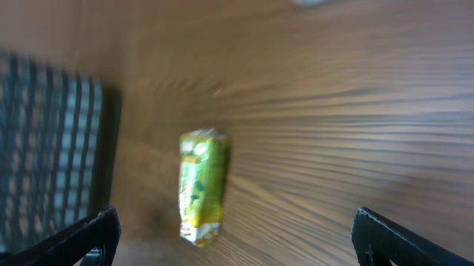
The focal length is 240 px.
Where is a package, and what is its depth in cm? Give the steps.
Position in the image: (203, 143)
Opposite edges: (179, 187), (224, 188)
Apparent size = sqrt((224 - 179)^2 + (188 - 187)^2) = 45 px
Actual size ≈ 5.4 cm
Depth = focal length * actual size / apparent size = 240 * 5.4 / 45 = 28.8 cm
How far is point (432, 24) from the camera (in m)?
0.191
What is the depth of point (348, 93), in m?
0.227
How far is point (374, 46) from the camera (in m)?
0.216
